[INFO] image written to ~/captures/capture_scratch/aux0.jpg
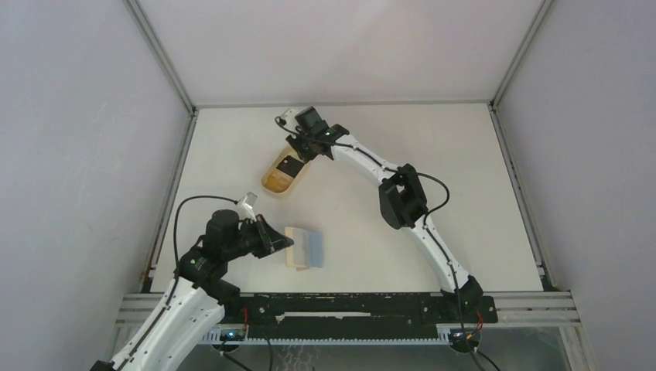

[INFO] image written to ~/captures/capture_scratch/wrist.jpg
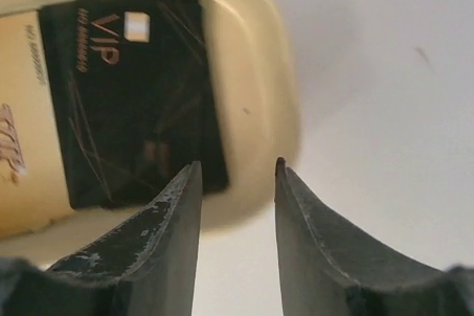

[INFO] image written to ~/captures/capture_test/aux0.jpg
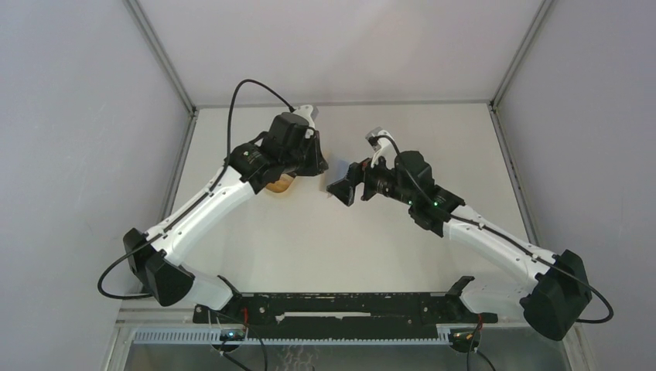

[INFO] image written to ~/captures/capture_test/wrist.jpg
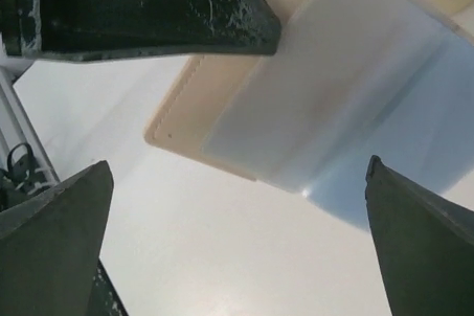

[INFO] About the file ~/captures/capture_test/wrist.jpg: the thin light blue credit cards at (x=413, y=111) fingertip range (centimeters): 8.3
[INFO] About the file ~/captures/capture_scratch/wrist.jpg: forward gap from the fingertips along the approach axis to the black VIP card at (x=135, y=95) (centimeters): 4.6
